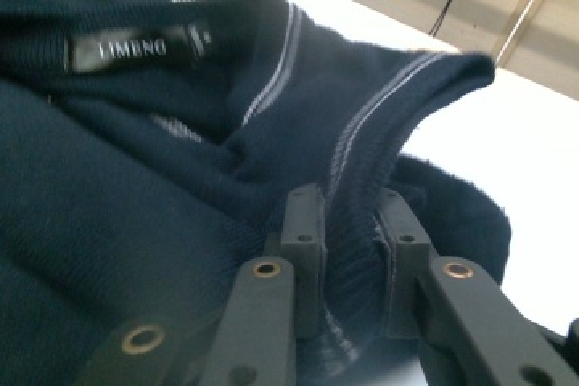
From the sewn label near column 106, row 50, in which camera directions and by how much does the garment near column 142, row 156 lie? Left/right, up/down, forward/back please. In m, please.
right by 0.033 / down by 0.055 / back by 0.031
Would the robot find the sewn label near column 106, row 50 too wide for its fingers, which open to 0.032m? Write 1 for yes and 0 for no.
0
